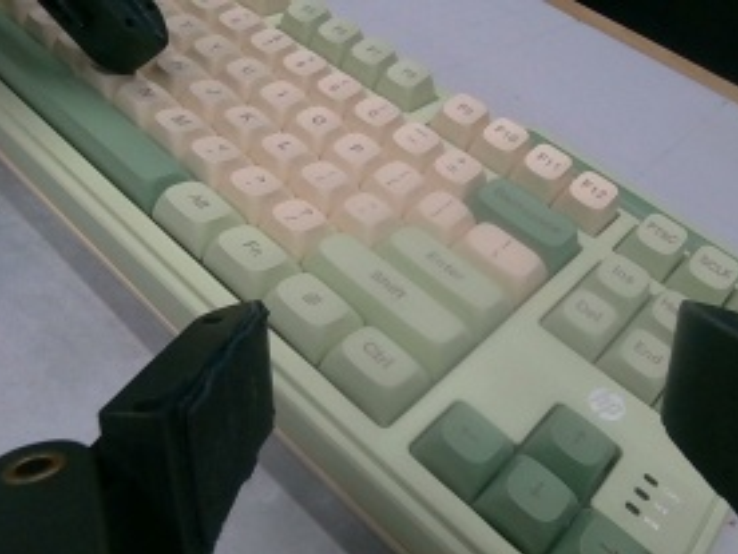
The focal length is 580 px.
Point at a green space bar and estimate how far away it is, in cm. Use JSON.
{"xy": [94, 127], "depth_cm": 17.6}
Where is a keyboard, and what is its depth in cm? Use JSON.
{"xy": [279, 172], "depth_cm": 18.3}
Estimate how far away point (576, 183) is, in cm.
19.7
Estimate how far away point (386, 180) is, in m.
0.19
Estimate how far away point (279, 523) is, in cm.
13.9
